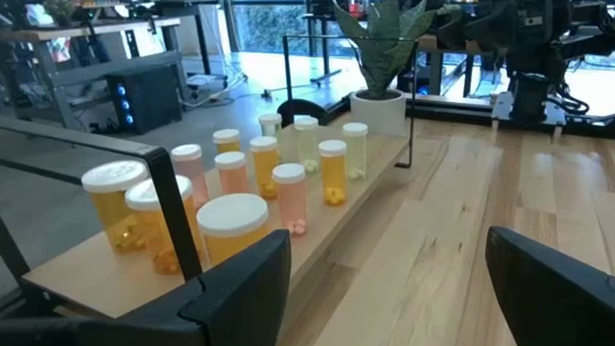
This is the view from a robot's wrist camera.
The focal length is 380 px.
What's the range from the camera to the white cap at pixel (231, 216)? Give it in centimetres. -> 24.8
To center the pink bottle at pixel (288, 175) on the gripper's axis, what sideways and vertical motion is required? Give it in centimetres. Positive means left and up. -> [+6.3, -4.6]
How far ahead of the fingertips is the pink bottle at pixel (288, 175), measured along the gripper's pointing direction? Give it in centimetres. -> 19.2
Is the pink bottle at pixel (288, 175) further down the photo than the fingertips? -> no
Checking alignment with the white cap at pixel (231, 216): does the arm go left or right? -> left
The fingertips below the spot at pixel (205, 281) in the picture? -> no
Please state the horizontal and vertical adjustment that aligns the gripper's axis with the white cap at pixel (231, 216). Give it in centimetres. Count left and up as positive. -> [+9.1, -5.2]
